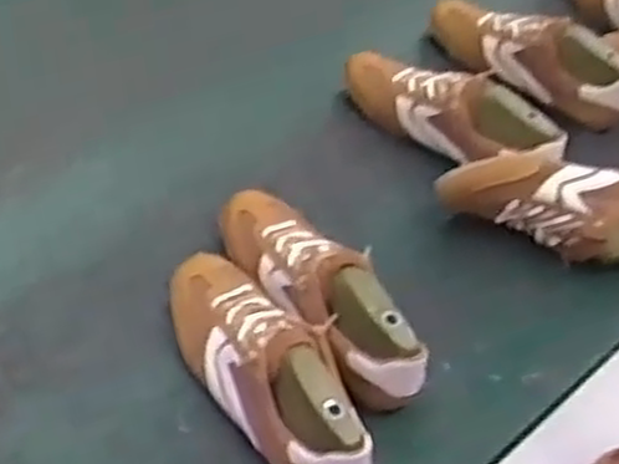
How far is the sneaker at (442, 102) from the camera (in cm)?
100.7
